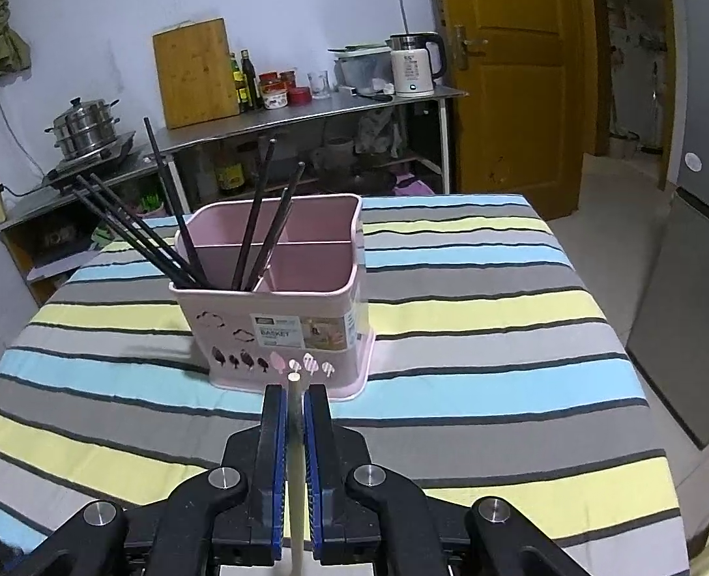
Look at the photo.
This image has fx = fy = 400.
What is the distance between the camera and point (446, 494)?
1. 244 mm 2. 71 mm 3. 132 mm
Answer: 1
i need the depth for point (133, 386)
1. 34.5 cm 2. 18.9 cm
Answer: 1
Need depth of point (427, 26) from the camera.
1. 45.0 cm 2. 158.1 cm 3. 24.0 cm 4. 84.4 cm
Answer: 2
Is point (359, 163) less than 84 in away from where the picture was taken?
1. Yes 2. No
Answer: 1
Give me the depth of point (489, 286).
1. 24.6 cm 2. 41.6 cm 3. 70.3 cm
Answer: 2
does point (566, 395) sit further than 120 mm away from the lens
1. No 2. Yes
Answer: 2
